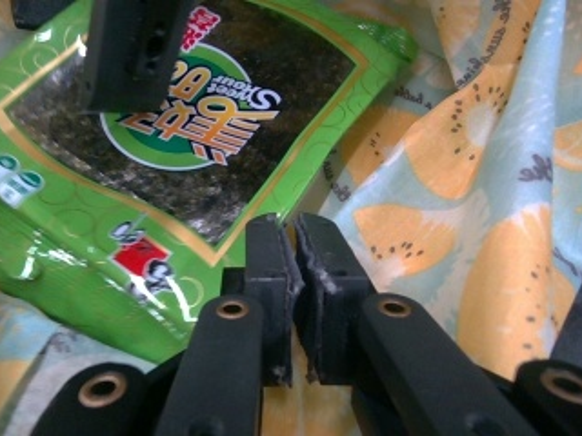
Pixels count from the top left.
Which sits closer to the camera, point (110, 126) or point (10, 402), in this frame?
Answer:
Point (10, 402)
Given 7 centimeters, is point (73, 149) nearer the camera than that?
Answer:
No
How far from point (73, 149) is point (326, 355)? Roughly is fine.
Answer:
10 centimeters
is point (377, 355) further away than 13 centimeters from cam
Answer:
No
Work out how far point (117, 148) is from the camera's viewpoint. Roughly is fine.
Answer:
12 centimeters
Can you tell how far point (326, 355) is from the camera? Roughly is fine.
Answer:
7 centimeters
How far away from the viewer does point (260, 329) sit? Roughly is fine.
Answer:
6 centimeters
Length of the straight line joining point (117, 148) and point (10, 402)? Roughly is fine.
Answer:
7 centimeters
